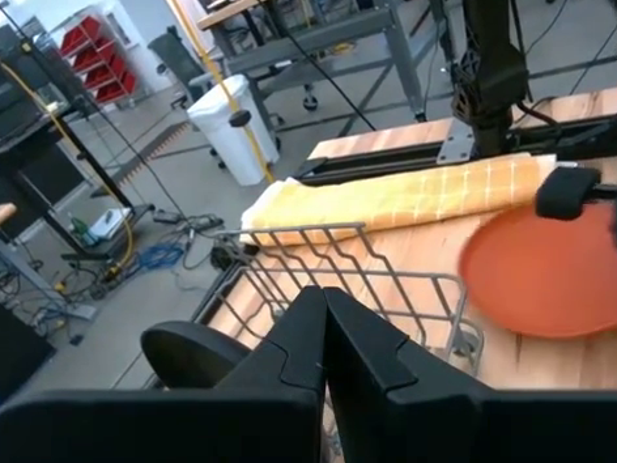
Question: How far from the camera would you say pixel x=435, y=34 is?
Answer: Roughly 2.61 m.

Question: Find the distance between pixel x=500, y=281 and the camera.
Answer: Roughly 0.49 m.

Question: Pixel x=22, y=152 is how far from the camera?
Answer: Roughly 2.41 m.

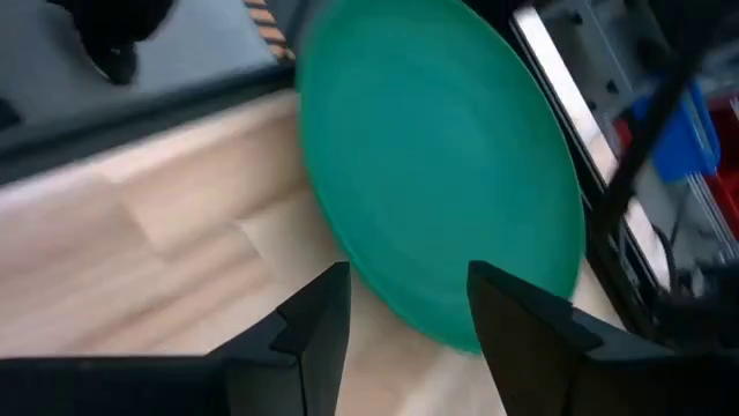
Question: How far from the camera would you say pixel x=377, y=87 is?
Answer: Roughly 0.23 m.

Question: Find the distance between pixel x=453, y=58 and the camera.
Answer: Roughly 0.27 m.

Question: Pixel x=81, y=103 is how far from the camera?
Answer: Roughly 0.14 m.

